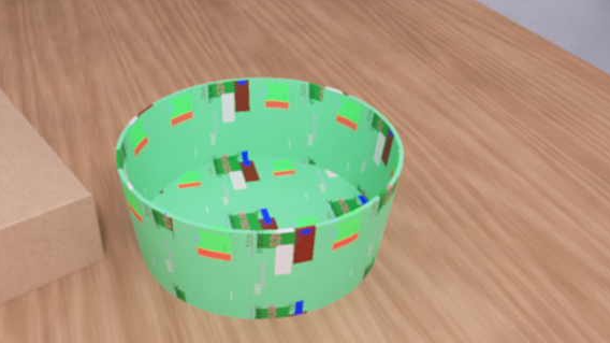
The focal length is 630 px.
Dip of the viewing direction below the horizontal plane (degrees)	35
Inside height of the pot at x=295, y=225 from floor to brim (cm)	4.9
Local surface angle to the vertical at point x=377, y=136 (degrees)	5
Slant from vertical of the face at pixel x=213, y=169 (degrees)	89
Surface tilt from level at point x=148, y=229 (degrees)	84
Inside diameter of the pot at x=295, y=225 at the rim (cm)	13.3
